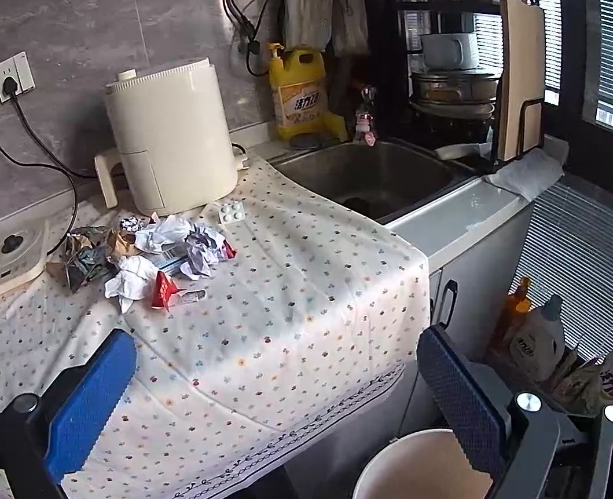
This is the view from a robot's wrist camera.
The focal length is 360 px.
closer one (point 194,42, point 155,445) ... Point 155,445.
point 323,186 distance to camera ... 845 mm.
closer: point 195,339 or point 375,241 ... Point 195,339.
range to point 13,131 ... 545 mm.
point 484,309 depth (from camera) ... 732 mm.
